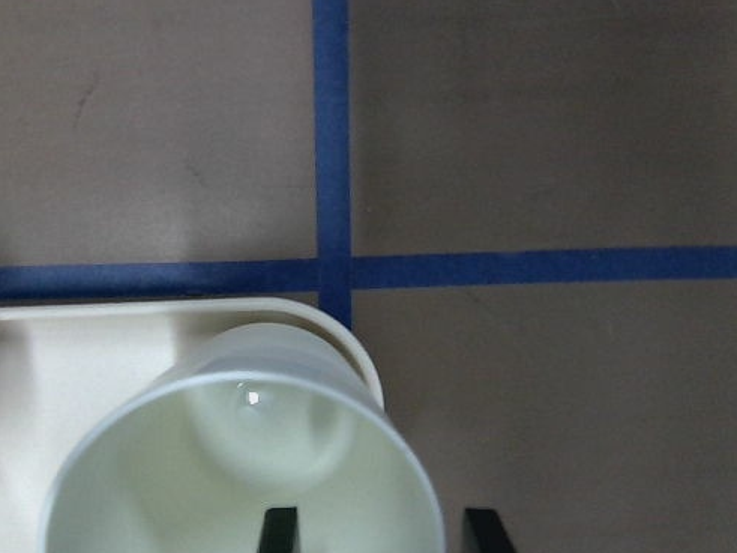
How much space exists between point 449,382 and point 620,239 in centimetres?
6.8

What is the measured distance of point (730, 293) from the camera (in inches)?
8.67

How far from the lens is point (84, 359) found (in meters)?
0.20

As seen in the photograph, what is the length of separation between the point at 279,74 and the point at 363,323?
0.08m

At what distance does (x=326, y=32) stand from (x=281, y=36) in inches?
0.50

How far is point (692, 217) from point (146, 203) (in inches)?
6.42

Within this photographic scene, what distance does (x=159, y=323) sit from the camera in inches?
7.97

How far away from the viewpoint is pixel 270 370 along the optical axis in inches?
5.03

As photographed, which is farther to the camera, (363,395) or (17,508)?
(17,508)

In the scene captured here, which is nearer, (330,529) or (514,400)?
(330,529)

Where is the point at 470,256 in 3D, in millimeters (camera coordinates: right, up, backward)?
(31, 6, -210)

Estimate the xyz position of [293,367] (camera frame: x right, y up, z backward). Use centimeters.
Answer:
(-1.5, -1.8, -13.7)

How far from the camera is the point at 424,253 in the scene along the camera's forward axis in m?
0.21

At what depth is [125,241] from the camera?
0.658ft

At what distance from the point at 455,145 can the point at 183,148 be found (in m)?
0.08

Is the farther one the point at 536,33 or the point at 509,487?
the point at 509,487

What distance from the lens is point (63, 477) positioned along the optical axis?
0.420ft

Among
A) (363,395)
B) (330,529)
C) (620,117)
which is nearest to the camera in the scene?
(363,395)

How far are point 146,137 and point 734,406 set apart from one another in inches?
7.90

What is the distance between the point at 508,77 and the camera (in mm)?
203

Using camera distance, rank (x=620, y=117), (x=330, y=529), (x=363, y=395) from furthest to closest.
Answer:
(x=620, y=117) > (x=330, y=529) > (x=363, y=395)

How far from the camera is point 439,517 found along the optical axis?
134 millimetres

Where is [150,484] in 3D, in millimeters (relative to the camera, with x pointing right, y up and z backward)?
(-58, -55, -181)
